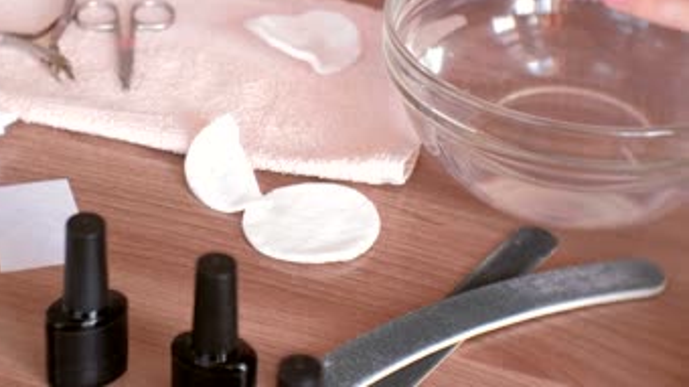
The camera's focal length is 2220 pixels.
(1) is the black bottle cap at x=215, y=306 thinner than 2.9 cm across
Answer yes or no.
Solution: Yes.
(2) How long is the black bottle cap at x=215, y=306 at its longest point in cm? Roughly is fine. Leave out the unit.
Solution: 4
